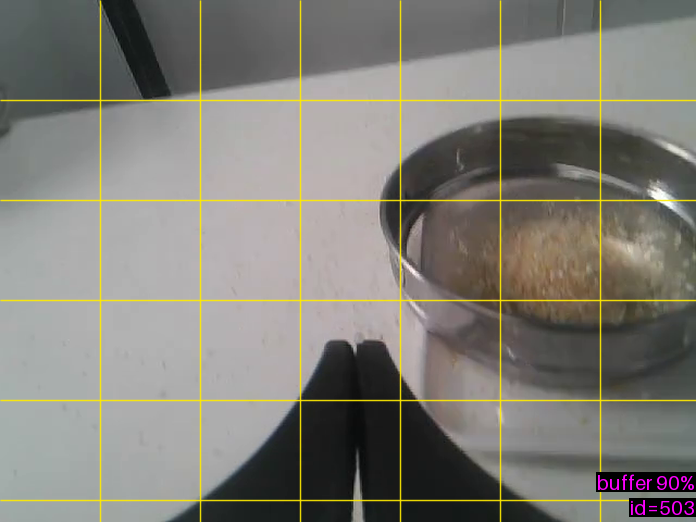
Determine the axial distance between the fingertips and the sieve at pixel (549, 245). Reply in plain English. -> About 209 mm.
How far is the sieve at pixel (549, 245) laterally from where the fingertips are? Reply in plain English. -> Close to 124 mm to the right.
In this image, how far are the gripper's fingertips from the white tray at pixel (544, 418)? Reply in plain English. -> About 193 mm straight-line.
